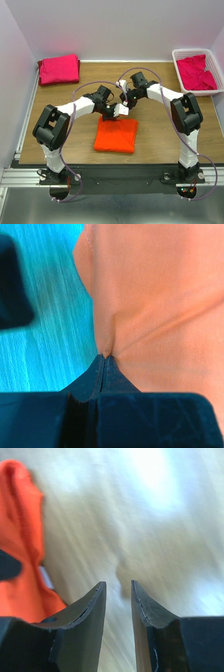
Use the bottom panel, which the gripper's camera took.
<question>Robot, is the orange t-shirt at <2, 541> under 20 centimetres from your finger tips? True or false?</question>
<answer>True</answer>
